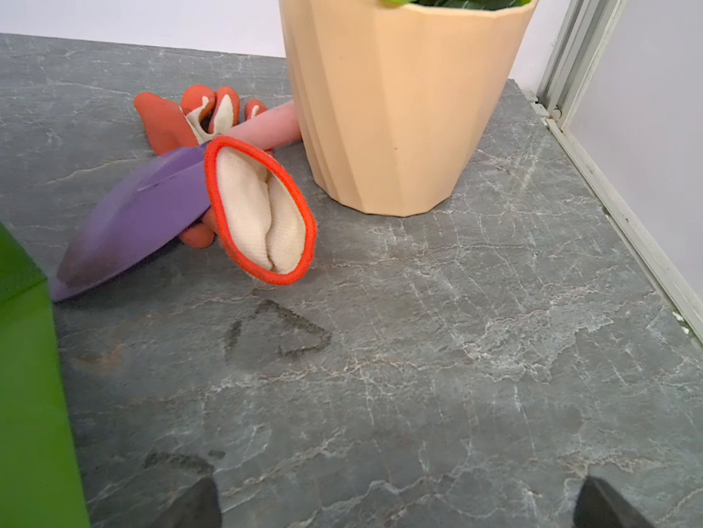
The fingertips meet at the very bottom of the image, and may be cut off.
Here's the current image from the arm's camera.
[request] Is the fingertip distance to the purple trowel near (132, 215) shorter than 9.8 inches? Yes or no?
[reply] Yes.
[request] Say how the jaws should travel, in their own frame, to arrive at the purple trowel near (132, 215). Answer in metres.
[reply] Left 0.132 metres / up 0.022 metres / forward 0.128 metres.
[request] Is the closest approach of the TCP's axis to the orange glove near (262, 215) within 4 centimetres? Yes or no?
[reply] No.
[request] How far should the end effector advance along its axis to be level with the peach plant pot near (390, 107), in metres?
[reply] Roughly 0.148 metres.
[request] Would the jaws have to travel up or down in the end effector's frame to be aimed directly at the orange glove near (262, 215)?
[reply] Up.
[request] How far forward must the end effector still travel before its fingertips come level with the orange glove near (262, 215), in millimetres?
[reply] Roughly 117 millimetres.
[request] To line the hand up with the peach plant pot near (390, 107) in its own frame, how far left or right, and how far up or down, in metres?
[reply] Left 0.005 metres / up 0.066 metres.
